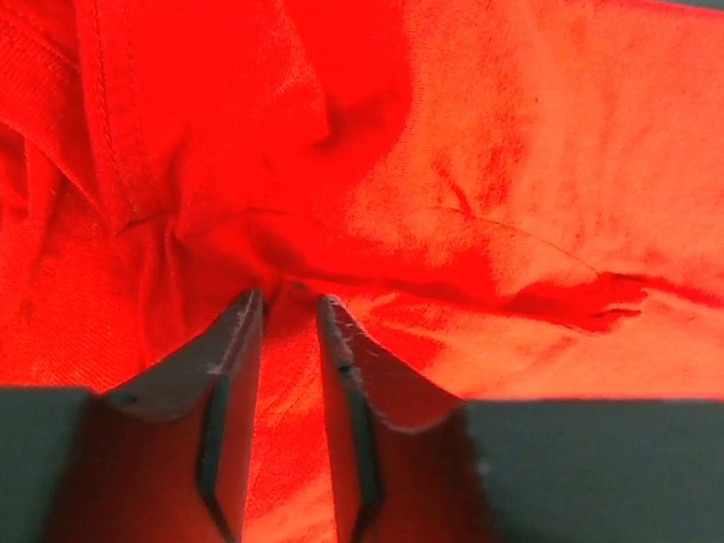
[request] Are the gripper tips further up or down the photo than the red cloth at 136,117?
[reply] Down
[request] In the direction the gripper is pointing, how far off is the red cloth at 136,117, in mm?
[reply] 14 millimeters
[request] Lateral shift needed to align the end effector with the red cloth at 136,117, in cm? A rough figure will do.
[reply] Left 3 centimeters
